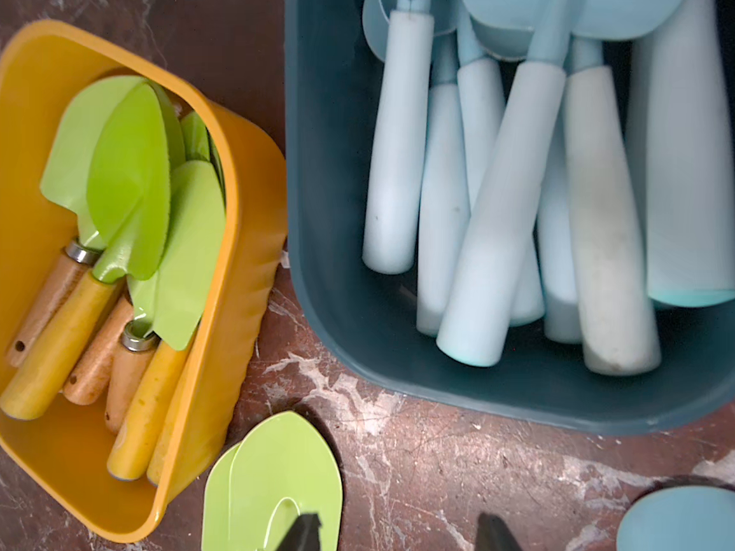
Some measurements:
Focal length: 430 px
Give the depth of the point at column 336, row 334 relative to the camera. 18.1 cm.
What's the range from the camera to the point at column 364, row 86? 21.5 cm.
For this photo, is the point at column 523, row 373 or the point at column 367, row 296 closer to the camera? The point at column 523, row 373.
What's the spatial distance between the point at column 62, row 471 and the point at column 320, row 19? 28.9 cm.
